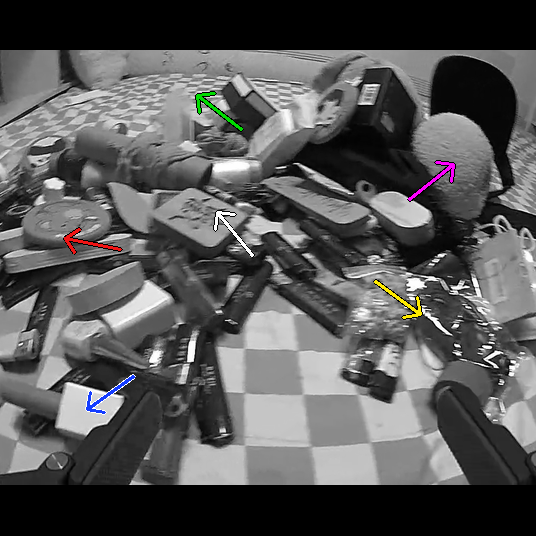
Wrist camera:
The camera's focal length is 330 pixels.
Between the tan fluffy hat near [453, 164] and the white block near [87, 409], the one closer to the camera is the white block.
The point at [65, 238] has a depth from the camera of 0.261 m.
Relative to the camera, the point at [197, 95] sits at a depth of 0.804 m.
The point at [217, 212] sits 0.318 m from the camera.
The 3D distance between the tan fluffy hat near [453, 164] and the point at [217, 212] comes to 0.300 m.
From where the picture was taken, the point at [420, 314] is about 0.253 m away.
